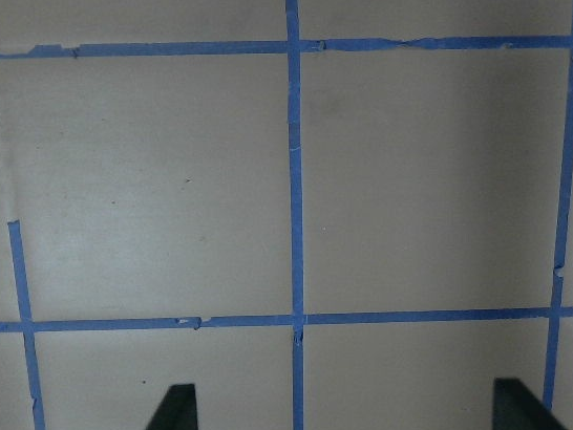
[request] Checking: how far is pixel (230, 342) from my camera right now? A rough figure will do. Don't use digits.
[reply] Forty-five centimetres.
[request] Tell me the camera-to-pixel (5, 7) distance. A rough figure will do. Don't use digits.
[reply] Forty centimetres.
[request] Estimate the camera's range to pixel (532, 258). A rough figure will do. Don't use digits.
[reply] Forty-four centimetres.
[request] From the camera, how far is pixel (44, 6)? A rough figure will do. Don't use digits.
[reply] Forty centimetres.
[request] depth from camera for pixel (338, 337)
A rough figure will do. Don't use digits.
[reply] Forty-five centimetres.
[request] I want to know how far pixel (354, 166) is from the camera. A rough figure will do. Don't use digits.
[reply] Forty-two centimetres.
